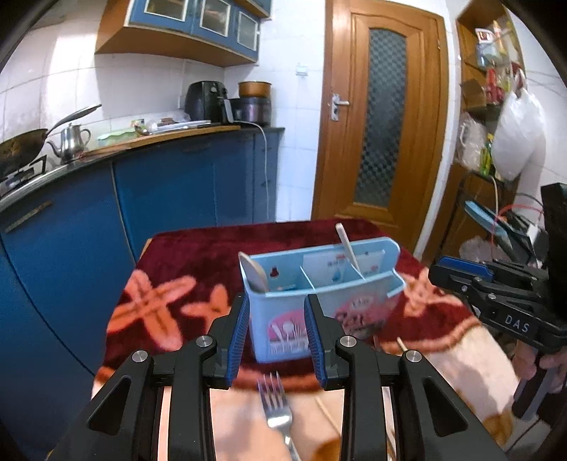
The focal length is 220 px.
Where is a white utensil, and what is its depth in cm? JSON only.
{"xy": [257, 277], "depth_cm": 17.9}
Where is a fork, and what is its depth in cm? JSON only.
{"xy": [274, 400], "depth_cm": 18.0}
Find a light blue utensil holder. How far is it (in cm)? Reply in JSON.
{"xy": [363, 303], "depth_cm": 20.8}
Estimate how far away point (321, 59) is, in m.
1.070
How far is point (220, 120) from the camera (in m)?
1.052
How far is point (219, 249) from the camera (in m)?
0.413
